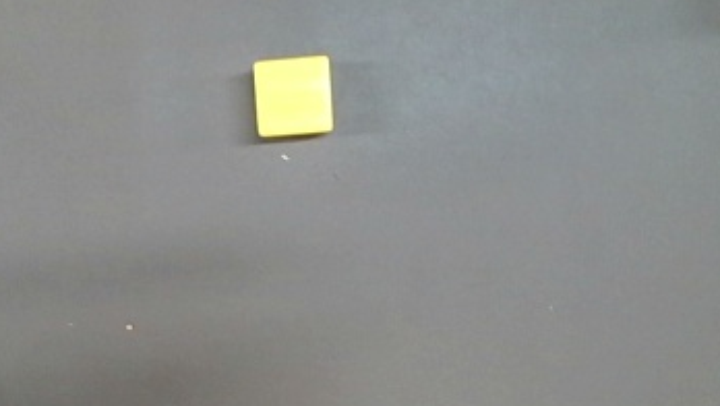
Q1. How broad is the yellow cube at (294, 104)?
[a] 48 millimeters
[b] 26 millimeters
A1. [a]

